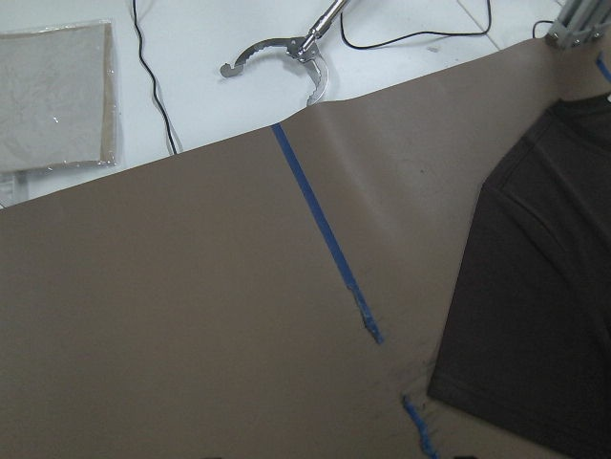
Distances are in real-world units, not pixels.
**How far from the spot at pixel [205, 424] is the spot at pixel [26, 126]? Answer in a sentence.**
The real-world distance between the spot at pixel [26, 126] and the spot at pixel [205, 424] is approximately 479 millimetres.

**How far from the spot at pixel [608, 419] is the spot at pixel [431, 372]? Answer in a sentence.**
The real-world distance between the spot at pixel [431, 372] and the spot at pixel [608, 419] is approximately 147 millimetres.

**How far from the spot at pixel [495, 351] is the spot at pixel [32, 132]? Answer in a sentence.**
The real-world distance between the spot at pixel [32, 132] and the spot at pixel [495, 351] is approximately 611 millimetres.

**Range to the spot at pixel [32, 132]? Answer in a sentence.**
The distance between the lens and the spot at pixel [32, 132] is 587 millimetres.

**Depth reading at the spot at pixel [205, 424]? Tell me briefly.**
The spot at pixel [205, 424] sits 353 millimetres from the camera.

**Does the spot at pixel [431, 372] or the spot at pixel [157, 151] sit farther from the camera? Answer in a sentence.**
Looking at the spot at pixel [431, 372] and the spot at pixel [157, 151], the one further back is the spot at pixel [157, 151].

